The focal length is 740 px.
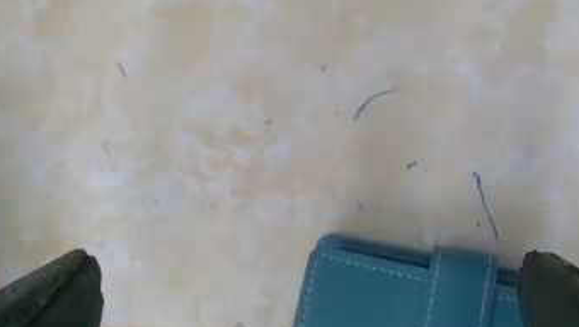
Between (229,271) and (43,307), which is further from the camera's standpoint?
(229,271)

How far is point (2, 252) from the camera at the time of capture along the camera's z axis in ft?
1.00

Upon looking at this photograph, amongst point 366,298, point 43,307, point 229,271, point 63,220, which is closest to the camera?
point 43,307

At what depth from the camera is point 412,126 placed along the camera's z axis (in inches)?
10.40

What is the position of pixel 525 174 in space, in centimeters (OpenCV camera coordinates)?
(8.2, 0.4, 25.1)

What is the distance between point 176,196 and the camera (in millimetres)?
287

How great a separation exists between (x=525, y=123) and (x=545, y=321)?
0.444 feet

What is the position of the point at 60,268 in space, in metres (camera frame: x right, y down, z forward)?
(-0.040, 0.019, 0.133)

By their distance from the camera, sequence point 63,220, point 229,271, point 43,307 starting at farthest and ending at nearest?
1. point 63,220
2. point 229,271
3. point 43,307

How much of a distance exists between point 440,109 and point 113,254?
137 mm

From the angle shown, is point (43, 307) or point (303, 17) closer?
point (43, 307)

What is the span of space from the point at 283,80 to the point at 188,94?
0.128 feet

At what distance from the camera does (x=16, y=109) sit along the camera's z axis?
31.3cm

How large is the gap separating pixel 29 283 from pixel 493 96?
18.2 cm

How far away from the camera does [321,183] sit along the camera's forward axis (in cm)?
27.1

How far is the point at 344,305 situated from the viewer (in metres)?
0.24

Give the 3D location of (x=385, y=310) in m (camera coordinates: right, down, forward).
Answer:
(0.032, 0.048, 0.238)

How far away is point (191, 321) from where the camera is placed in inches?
10.96

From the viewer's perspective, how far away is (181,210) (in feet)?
0.94

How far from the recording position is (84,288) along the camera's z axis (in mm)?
140
